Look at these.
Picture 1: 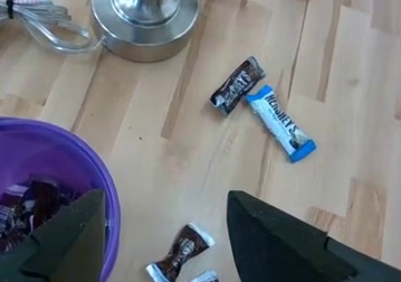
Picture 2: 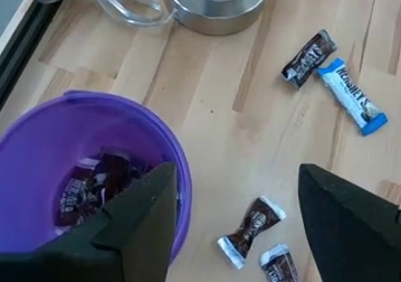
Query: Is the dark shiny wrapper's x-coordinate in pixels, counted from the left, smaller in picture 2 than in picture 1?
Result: no
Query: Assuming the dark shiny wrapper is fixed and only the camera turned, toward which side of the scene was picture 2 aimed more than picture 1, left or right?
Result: left
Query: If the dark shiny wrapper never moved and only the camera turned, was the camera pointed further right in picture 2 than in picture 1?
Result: no
